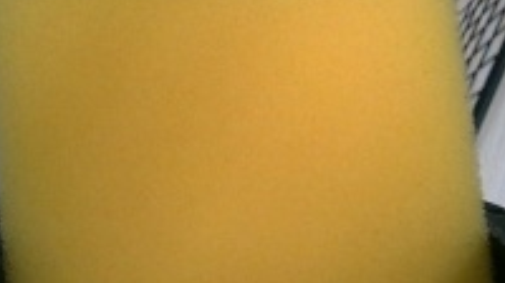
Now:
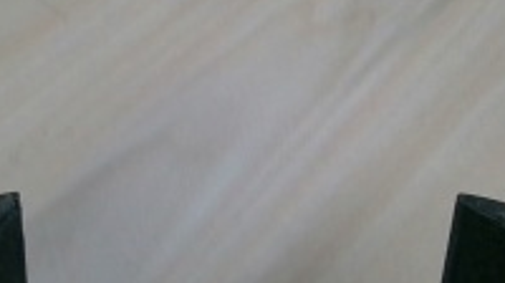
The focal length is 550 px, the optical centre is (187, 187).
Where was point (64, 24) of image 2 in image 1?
out of view
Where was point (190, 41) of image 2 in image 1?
out of view
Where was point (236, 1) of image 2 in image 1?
out of view
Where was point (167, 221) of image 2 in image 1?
out of view
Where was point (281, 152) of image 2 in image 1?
out of view
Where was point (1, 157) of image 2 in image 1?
out of view
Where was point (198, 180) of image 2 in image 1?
out of view
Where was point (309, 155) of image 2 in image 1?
out of view
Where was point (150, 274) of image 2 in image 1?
out of view
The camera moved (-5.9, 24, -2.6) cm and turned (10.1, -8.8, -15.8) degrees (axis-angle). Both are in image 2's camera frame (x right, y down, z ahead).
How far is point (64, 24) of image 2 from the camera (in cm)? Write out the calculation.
In image 1: out of view, so can't triangulate
Depth ≈ 20.7 cm
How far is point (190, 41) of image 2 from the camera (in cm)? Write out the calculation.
In image 1: out of view, so can't triangulate
Depth ≈ 19.9 cm
